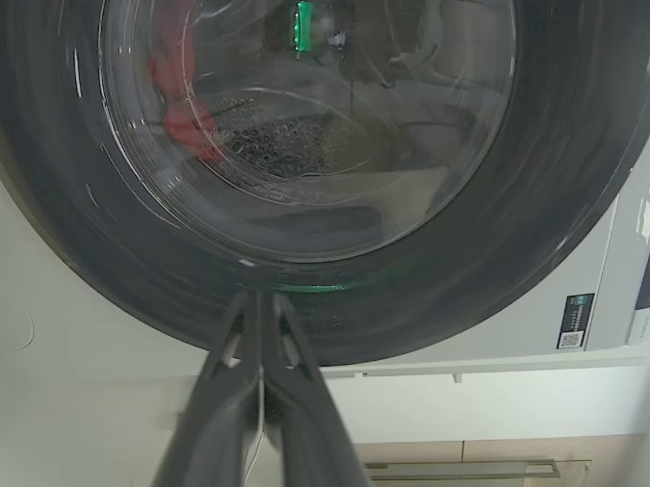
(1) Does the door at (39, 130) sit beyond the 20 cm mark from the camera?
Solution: yes
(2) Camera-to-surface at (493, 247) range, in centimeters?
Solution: 36.8 cm
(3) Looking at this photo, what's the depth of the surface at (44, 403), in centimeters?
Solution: 67.1 cm
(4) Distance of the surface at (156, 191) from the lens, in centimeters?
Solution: 36.3 cm
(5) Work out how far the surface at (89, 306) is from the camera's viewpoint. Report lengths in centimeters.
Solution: 43.9 cm
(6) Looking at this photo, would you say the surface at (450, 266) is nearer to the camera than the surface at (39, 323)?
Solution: yes
